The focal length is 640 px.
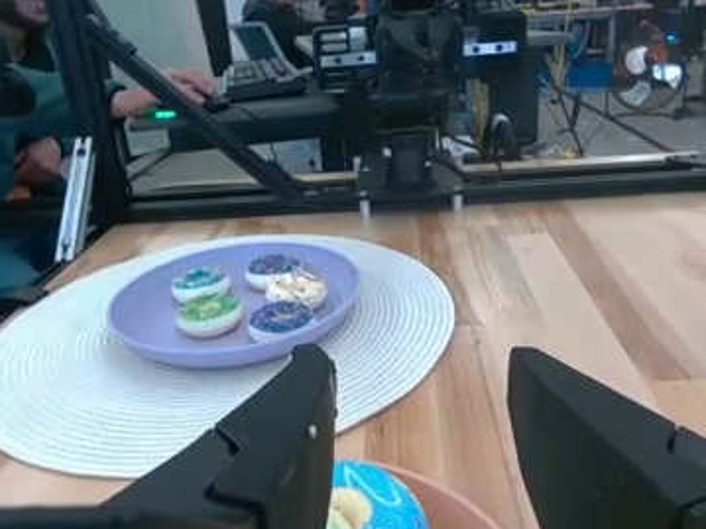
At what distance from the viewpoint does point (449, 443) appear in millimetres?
357

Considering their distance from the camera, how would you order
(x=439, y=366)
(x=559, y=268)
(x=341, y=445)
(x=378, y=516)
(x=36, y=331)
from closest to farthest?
1. (x=378, y=516)
2. (x=341, y=445)
3. (x=439, y=366)
4. (x=36, y=331)
5. (x=559, y=268)

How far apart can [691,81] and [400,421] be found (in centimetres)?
400.3

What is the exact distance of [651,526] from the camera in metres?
0.06

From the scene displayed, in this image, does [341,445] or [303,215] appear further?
[303,215]

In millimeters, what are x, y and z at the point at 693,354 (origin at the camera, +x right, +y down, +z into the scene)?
(224, 60, 417)

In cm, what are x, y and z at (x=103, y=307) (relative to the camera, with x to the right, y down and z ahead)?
(-21.3, 3.7, 54.8)

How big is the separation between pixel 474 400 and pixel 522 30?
0.33m

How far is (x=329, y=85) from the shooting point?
567mm

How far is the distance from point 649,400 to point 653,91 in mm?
3852

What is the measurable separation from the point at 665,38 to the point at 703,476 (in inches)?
163.94

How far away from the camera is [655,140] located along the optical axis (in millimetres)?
3304

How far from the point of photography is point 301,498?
7.6cm

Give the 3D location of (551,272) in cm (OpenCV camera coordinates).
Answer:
(17.3, 0.7, 55.4)

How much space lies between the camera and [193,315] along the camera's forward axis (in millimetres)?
504

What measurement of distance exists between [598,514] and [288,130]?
1.05m

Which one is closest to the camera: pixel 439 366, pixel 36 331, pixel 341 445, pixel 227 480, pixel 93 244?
pixel 227 480

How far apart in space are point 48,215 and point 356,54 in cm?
41.7

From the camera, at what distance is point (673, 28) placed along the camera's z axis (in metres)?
3.59

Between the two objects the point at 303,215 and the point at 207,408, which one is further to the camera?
the point at 303,215

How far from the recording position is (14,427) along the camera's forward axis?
0.40 meters

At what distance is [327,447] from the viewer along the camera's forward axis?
0.303 feet

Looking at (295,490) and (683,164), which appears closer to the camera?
(295,490)
